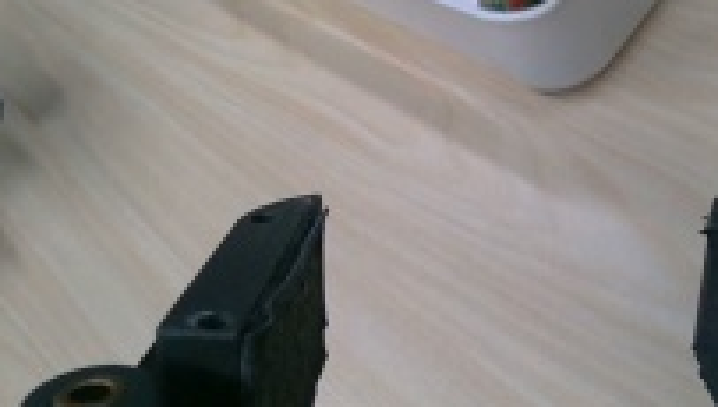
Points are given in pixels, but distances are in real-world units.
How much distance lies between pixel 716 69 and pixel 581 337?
98 millimetres

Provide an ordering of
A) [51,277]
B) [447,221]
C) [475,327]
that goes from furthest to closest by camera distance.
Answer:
1. [51,277]
2. [447,221]
3. [475,327]

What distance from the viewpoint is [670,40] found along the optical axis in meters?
0.25

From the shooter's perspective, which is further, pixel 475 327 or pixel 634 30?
pixel 634 30

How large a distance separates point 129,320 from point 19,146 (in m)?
0.14

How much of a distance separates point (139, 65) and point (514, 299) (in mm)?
230

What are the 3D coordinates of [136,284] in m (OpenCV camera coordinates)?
(-0.085, 0.032, 0.309)

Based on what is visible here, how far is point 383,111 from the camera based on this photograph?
0.29 meters

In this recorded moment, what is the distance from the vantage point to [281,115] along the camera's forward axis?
316mm

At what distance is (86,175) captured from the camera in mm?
357

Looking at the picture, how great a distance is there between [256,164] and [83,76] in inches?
5.41

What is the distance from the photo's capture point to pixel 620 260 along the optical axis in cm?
22.1

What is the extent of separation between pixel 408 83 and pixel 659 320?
0.13 metres

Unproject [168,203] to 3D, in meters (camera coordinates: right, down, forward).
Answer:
(-0.077, 0.000, 0.323)

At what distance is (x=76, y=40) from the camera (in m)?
0.41

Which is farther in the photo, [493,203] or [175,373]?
[493,203]

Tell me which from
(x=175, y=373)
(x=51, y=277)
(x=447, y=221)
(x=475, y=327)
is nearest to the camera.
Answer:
(x=175, y=373)

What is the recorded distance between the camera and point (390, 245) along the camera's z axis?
0.26 m

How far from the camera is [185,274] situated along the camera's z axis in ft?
0.98

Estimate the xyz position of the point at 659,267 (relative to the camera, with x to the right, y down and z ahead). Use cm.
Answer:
(8.7, 1.8, 21.4)

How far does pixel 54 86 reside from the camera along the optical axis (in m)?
0.40

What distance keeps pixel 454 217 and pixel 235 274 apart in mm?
178

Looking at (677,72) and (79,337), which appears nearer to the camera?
(677,72)
